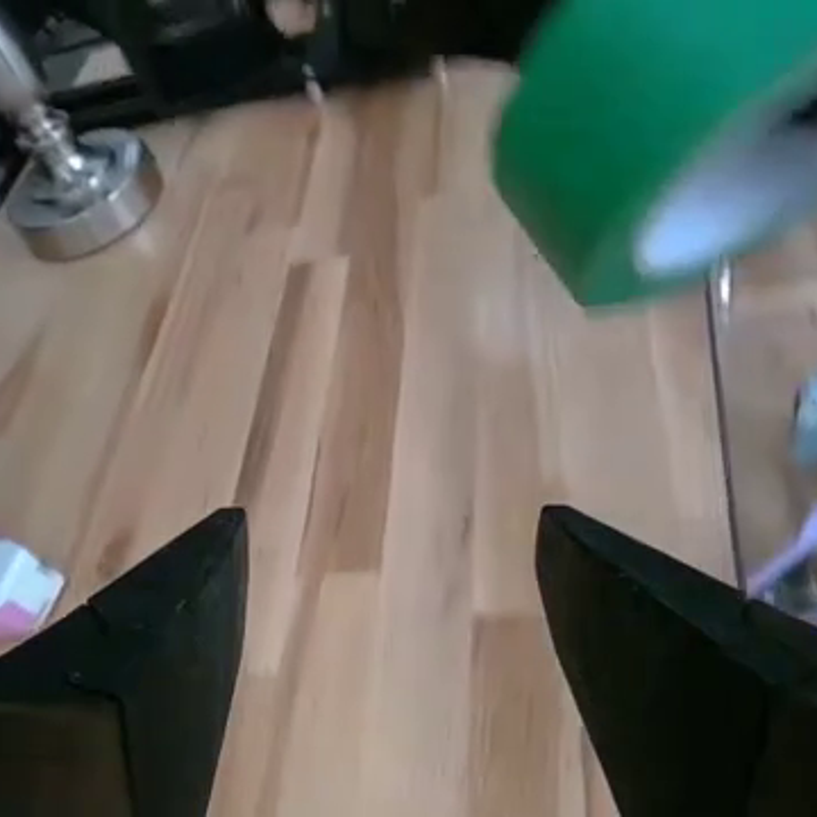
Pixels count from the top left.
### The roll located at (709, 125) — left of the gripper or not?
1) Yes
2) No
2)

